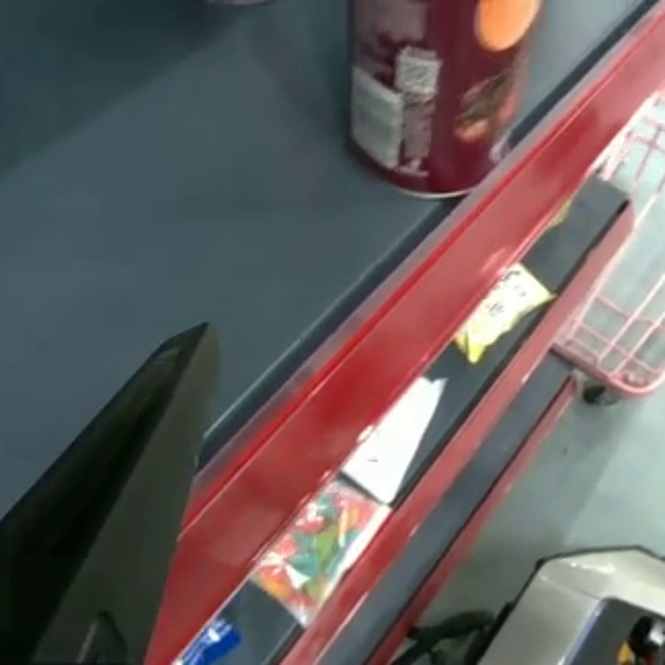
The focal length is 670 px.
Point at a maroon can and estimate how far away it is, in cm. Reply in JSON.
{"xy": [438, 48], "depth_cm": 21.7}
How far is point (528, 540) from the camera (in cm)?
123.8
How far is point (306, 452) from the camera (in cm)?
23.0
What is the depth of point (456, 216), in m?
0.265
